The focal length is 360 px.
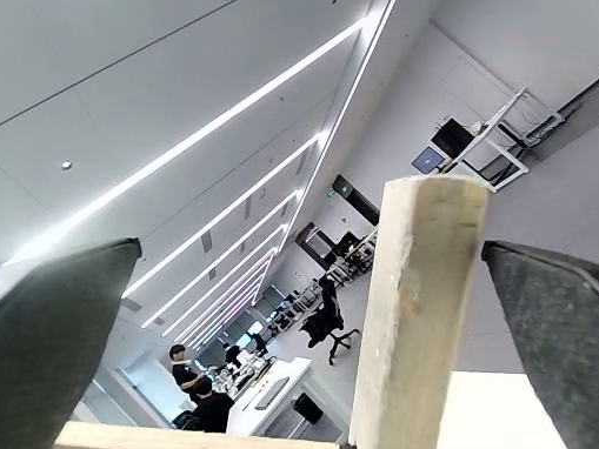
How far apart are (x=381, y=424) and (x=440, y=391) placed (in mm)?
20

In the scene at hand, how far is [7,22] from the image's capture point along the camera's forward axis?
5.207ft

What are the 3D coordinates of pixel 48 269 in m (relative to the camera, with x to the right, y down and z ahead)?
(-0.045, 0.008, 0.066)

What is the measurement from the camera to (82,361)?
0.247 feet

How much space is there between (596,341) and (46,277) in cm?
9.4

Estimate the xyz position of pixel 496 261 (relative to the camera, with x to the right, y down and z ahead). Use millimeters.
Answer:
(47, 9, 83)

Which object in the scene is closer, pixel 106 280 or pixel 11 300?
pixel 11 300

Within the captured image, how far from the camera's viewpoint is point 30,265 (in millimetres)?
64

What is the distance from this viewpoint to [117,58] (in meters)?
2.115

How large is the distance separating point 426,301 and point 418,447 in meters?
0.050

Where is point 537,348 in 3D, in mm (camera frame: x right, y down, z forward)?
(49, 26, 72)

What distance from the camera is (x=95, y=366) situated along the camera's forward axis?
0.266 feet

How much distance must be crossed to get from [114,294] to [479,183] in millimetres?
95

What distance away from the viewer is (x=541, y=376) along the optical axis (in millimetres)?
71

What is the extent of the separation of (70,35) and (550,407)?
2.337 m

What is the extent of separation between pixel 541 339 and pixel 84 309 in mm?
93

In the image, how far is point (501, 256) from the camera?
0.268 ft

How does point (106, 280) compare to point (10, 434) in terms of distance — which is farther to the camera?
point (106, 280)

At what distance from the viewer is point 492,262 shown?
0.085m

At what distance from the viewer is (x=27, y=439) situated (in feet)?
0.199
